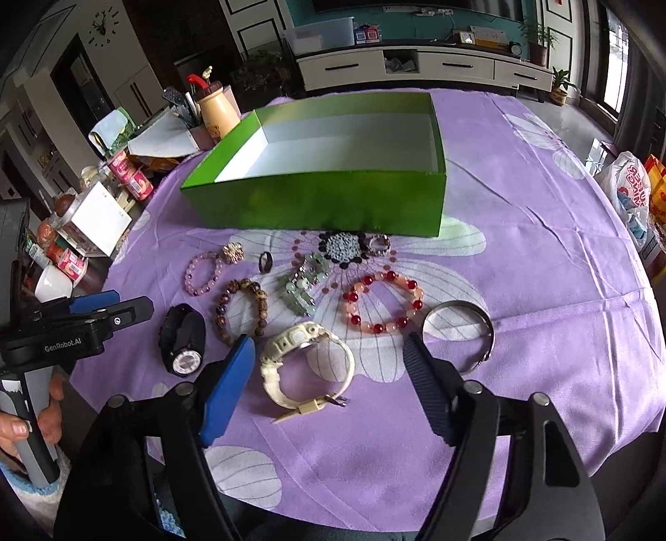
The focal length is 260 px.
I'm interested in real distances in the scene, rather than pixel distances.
A straight line from the point at (208, 338) to the point at (417, 154) would be 327 mm long.
In the comparison between the point at (214, 358) and the point at (417, 154), the closer to the camera is the point at (214, 358).
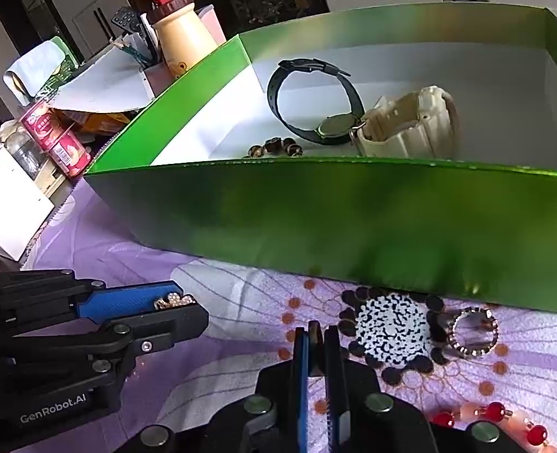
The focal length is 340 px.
A straight line from the point at (229, 3) to the point at (188, 368) would be 4012 mm long.
In the comparison between the point at (406, 328) and the point at (455, 377), the closer to the camera is the point at (455, 377).
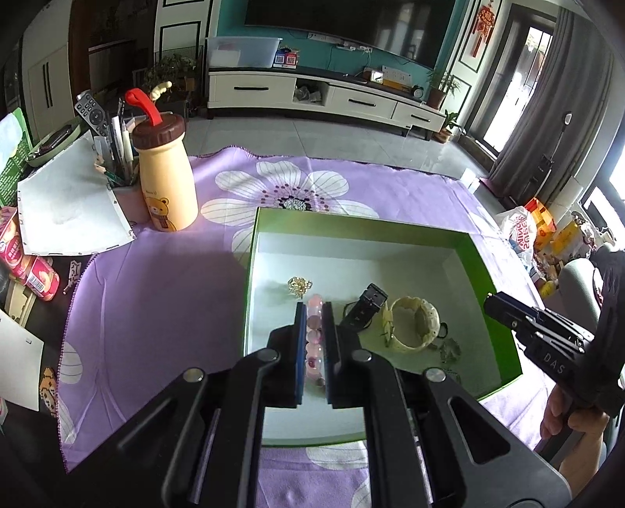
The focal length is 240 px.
A straight line from the point at (375, 308) to the point at (223, 50) would be 1702 mm long.
In the comparison between the point at (200, 103) and the point at (220, 153), the closer to the camera is the point at (220, 153).
